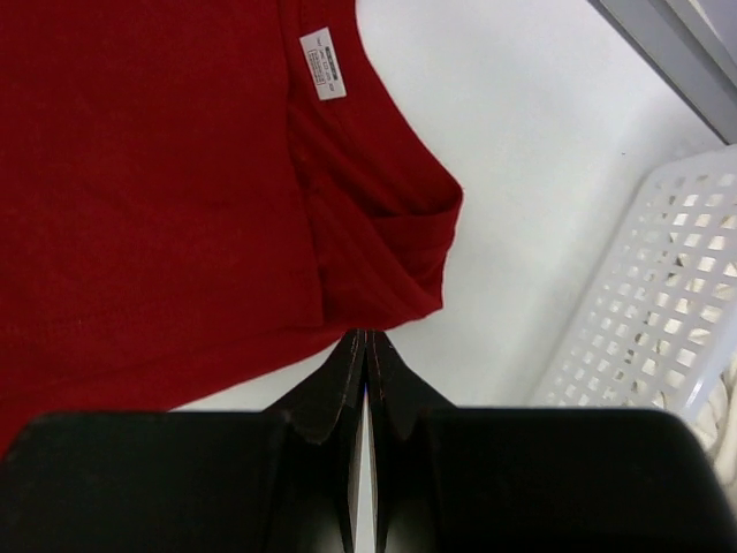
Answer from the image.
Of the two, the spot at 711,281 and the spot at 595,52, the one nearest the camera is the spot at 711,281.
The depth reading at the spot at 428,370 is 26.1cm.
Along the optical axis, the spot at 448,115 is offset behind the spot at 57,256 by 4.8cm.
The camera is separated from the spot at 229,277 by 20.3cm.
